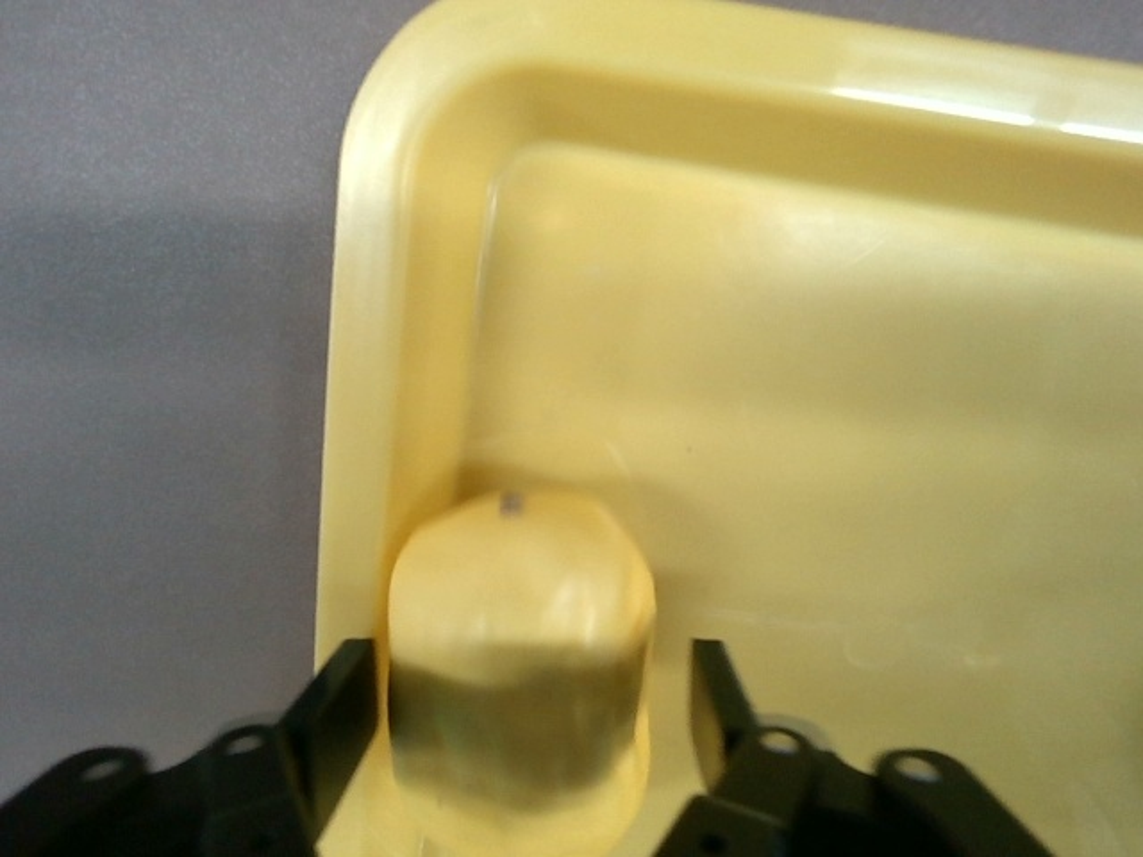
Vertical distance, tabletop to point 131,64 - 0.0 inches.
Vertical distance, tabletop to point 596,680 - 1.9 inches.
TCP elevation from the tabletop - 1.3 inches.
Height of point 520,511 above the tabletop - 1.2 inches.
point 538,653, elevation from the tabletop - 2.0 inches.
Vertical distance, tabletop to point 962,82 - 1.1 inches.
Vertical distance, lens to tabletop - 6.9 inches.
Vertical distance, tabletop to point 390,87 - 0.9 inches.
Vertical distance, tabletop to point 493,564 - 1.7 inches.
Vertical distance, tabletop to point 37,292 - 0.0 inches.
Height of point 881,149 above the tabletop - 0.7 inches.
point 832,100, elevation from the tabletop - 1.1 inches.
